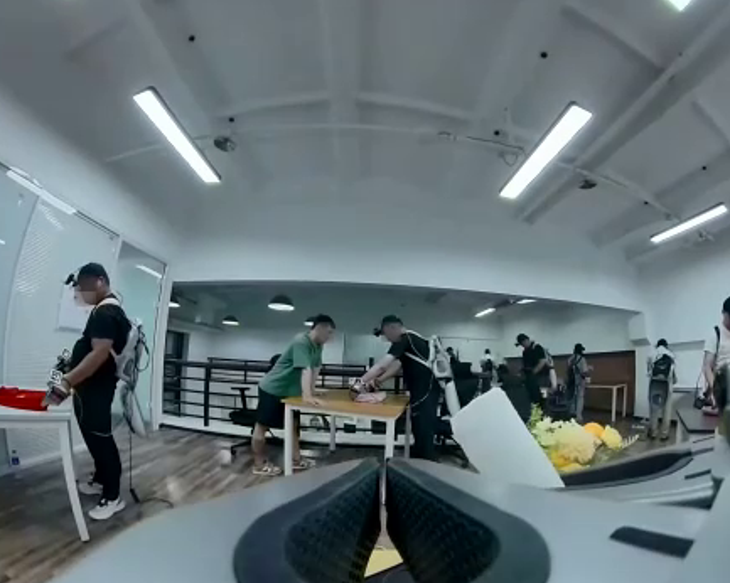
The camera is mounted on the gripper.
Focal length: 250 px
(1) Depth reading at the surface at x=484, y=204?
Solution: approximately 3.69 metres
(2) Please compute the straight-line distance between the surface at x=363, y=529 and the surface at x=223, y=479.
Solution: approximately 2.56 metres
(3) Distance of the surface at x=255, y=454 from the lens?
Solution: approximately 2.01 metres
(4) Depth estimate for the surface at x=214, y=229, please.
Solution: approximately 3.48 metres
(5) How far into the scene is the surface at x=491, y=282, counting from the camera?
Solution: approximately 3.44 metres
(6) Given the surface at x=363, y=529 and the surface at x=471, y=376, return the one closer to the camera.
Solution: the surface at x=363, y=529
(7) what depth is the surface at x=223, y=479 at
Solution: approximately 1.71 metres
